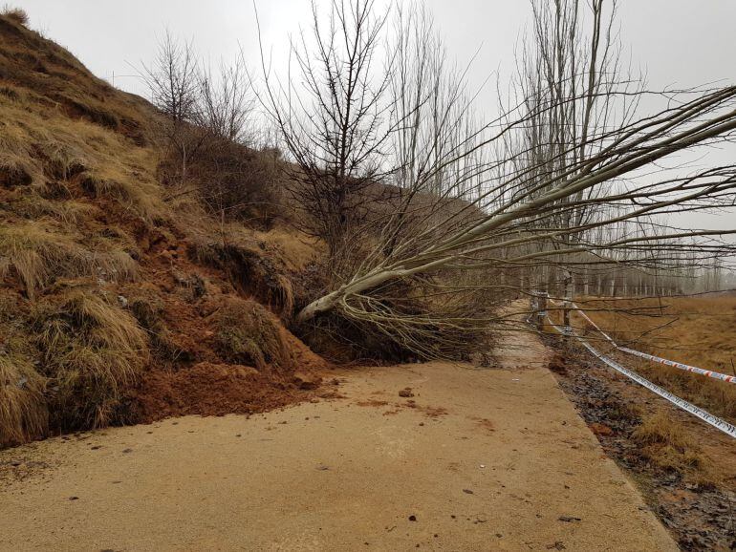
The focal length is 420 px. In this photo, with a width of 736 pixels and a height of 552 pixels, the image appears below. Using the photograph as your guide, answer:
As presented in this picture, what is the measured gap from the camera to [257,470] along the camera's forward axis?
94.0 inches

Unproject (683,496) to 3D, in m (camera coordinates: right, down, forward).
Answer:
(2.00, 1.39, 2.65)

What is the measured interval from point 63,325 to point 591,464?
3.85 m

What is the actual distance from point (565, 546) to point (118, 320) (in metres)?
3.35

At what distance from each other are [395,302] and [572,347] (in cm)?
513

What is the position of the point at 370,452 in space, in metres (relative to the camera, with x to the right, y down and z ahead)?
(0.02, 1.14, 2.71)

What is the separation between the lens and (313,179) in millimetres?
7332

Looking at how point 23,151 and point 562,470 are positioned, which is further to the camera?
point 23,151

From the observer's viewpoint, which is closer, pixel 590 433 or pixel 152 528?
pixel 152 528

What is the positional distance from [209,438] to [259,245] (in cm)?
400

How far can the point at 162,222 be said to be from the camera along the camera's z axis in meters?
5.59

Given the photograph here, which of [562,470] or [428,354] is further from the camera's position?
[428,354]

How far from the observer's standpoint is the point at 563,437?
3232mm

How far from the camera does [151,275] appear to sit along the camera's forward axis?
14.9ft

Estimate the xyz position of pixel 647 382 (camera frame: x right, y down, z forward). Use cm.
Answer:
(355, 135, 532)

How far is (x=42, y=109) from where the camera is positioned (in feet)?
23.1

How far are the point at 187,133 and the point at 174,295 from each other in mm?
6188

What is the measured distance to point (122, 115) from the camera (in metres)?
9.35

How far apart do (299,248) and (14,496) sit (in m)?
5.83

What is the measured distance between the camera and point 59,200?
4953mm

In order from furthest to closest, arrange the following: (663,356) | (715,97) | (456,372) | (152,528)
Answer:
(663,356) > (456,372) > (715,97) > (152,528)

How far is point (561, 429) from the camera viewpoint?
343cm

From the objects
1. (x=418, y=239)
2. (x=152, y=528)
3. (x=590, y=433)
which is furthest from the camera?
(x=418, y=239)
